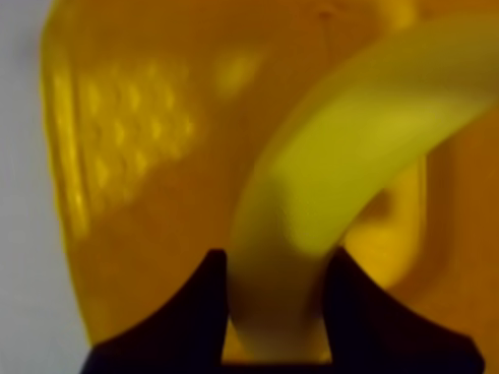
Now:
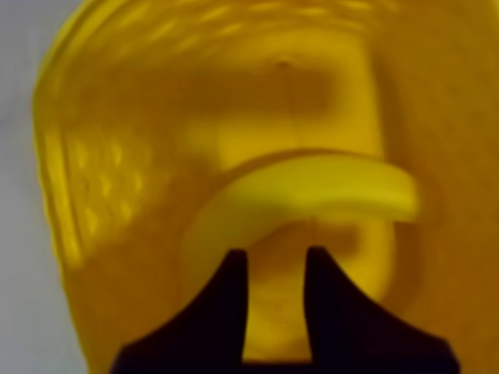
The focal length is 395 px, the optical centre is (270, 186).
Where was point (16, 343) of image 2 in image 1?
[18, 284]
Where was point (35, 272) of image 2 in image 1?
[40, 214]
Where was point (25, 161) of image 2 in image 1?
[37, 98]
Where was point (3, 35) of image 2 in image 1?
out of view
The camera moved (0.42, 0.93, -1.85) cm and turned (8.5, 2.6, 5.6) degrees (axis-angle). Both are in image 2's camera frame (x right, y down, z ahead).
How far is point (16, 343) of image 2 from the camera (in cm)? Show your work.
Match in image 1: (18, 284)
Lens distortion: too large to triangulate
Estimated depth: about 29.1 cm
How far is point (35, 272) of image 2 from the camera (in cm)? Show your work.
Match in image 1: (40, 214)
Lens distortion: too large to triangulate
Estimated depth: about 27.9 cm
